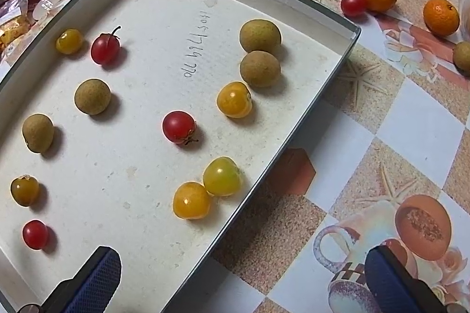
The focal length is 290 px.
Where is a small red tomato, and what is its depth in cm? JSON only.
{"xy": [178, 126], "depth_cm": 16.9}
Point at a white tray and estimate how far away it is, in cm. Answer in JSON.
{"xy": [110, 173], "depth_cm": 18.0}
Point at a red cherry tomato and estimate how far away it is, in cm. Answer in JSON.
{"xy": [33, 232], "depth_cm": 15.6}
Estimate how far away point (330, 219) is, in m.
0.175
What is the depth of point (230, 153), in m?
0.183
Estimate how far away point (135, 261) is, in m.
0.168
